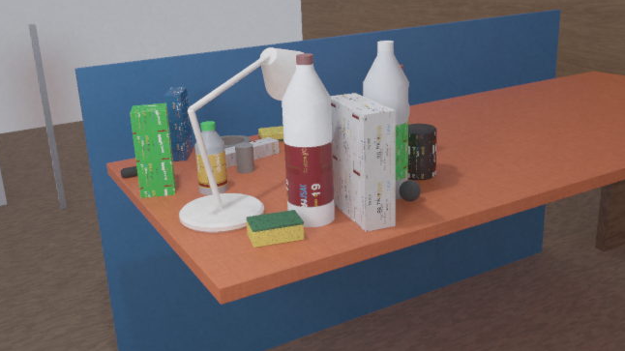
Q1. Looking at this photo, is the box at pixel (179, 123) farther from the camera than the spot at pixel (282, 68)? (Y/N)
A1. Y.

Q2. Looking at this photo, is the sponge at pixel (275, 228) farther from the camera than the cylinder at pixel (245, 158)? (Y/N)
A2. N.

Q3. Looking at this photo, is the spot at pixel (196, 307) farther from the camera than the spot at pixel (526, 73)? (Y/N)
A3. N.

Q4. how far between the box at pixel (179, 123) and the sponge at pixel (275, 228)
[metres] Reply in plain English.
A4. The distance is about 0.57 m.

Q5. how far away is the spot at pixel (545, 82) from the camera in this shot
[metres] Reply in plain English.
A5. It's about 2.28 m away.

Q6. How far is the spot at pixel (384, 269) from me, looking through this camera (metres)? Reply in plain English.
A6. 2.42 m, roughly.

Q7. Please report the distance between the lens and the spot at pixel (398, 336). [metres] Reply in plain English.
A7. 2.30 m from the camera.

